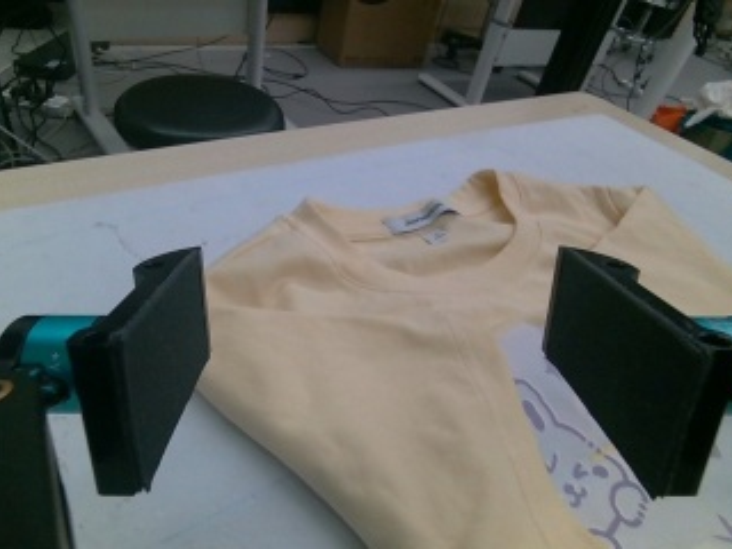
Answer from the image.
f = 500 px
(1) What is the distance between the camera and the spot at <431, 83>? No need to be exact.
Solution: 244cm
(2) what depth is the spot at <83, 406> at
No need to be exact.
Solution: 7cm
(3) Has the spot at <554, 186> got more than 90cm of space between it and the camera? (yes/no)
Solution: no
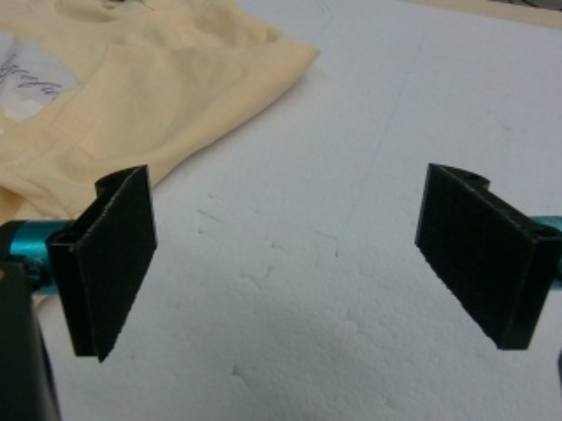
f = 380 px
(4) What is the distance between the camera and the spot at <499, 209>? No need to be exact.
Solution: 8cm
(5) what depth is the spot at <311, 320> at
No need to be exact.
Solution: 15cm
(6) Has the spot at <144, 72> got more than 30cm of space between it and the camera? (yes/no)
Solution: no
